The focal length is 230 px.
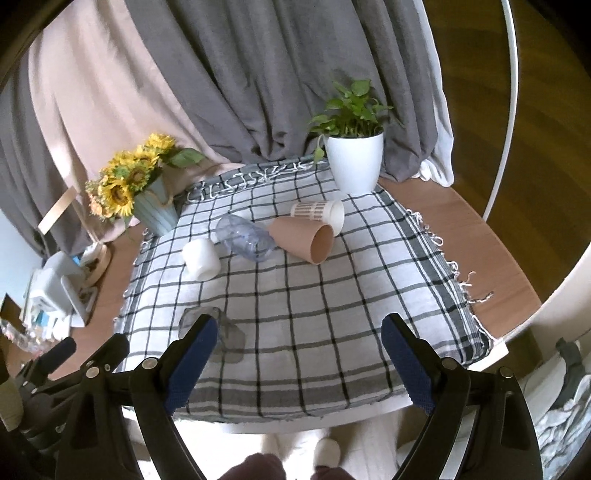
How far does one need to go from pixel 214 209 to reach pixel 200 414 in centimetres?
51.2

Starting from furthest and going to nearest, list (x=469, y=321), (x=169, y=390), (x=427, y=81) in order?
1. (x=427, y=81)
2. (x=469, y=321)
3. (x=169, y=390)

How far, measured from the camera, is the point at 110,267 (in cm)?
54.6

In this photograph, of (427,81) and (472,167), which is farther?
(472,167)

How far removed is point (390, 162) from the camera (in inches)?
21.29

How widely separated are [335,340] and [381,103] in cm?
52.7

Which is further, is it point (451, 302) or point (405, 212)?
point (405, 212)

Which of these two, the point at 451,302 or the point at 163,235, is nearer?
the point at 451,302

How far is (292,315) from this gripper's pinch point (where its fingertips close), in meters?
0.228

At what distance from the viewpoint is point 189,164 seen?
51.9cm

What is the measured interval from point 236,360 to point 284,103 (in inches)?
21.57

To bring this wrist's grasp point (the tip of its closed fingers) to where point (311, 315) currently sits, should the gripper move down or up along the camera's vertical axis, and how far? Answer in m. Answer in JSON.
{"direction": "down", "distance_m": 0.059}

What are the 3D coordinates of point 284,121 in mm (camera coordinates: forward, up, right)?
(502, 332, -37)

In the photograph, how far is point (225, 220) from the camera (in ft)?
1.451

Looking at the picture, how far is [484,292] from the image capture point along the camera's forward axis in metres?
0.298

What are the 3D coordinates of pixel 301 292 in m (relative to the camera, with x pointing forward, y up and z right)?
(0.376, -0.064, 0.004)

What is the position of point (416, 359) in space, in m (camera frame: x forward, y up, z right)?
(0.072, -0.040, 0.045)

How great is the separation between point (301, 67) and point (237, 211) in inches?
16.79

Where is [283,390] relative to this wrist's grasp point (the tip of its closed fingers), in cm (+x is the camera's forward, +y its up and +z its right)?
(14.0, -14.8, -2.2)

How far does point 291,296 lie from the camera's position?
1.222 feet

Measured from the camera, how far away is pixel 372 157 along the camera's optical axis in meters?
0.448

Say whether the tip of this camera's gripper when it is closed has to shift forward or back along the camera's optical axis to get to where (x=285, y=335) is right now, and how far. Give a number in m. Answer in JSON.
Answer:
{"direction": "forward", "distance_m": 0.198}

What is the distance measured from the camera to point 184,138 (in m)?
0.529

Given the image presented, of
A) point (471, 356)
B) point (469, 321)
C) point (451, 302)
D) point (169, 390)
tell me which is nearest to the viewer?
point (169, 390)

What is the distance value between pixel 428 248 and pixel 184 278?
19.47 inches

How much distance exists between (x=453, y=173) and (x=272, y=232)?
0.489 meters

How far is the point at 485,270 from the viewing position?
1.066 feet
